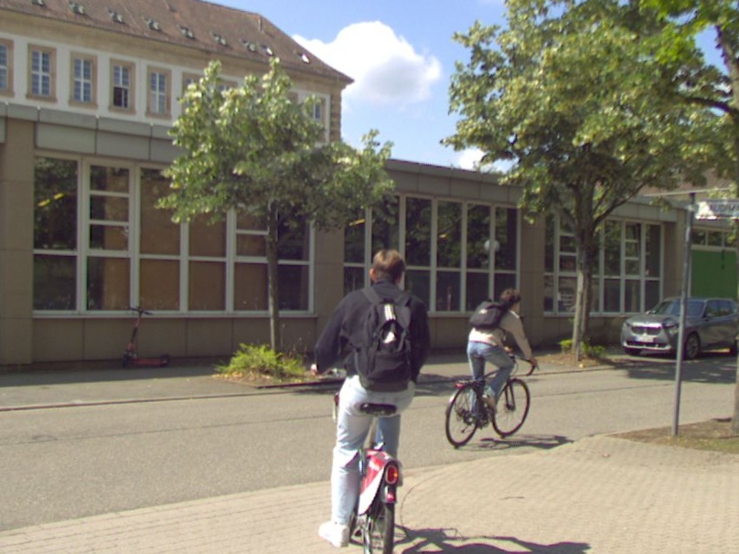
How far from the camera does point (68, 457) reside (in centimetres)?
961

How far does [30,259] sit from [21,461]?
27.0 feet

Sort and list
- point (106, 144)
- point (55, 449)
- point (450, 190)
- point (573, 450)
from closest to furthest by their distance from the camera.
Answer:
point (55, 449) < point (573, 450) < point (106, 144) < point (450, 190)

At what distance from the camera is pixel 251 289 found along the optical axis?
20774 millimetres

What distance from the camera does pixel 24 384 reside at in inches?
653

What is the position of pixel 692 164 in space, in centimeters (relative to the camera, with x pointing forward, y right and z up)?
(1964, 673, 229)

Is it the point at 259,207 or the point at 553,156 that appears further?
the point at 553,156

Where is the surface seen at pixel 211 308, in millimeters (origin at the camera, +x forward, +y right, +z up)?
(19983, -3493, -682)

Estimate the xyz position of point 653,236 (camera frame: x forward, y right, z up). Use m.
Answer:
(31.69, 9.57, 1.33)

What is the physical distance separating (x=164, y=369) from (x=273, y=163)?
528 centimetres

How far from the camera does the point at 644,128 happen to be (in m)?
21.2

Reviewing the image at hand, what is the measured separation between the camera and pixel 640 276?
31214 millimetres

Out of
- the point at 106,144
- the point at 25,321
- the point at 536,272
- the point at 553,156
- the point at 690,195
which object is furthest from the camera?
the point at 536,272

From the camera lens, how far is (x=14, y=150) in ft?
54.0

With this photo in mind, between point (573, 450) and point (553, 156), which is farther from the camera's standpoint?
point (553, 156)

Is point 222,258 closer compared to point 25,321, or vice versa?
point 25,321

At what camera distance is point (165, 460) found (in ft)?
31.5

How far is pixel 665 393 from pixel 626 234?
1249 centimetres

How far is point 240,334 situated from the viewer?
20.2 m

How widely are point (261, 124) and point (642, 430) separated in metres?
8.01

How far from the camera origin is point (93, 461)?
9.40m

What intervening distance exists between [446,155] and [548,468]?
13143 mm

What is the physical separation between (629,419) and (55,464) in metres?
9.13
